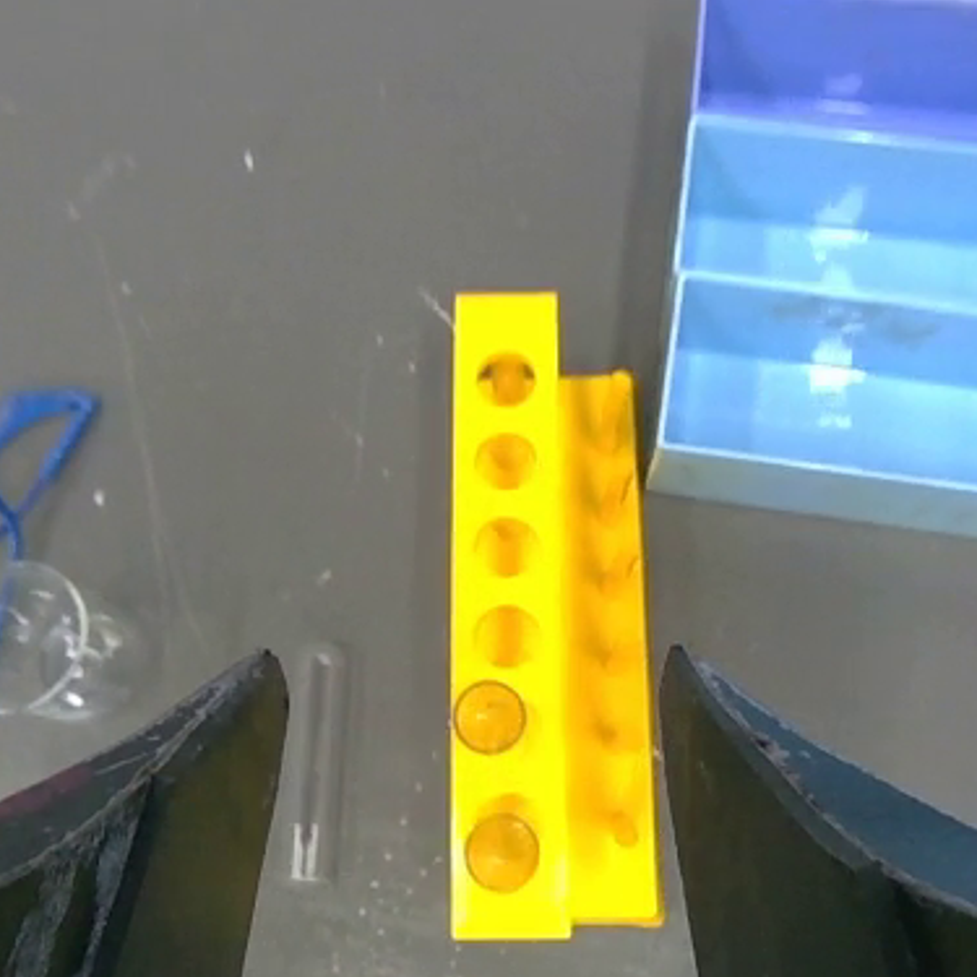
### If the blue divided tray near (x=858, y=61) were slid straight up to the top edge of the photo, would it still be in the right half?
Yes.

### To blur out the blue divided tray near (x=858, y=61) for privacy, which half of the image should I blur, right or left?
Right.

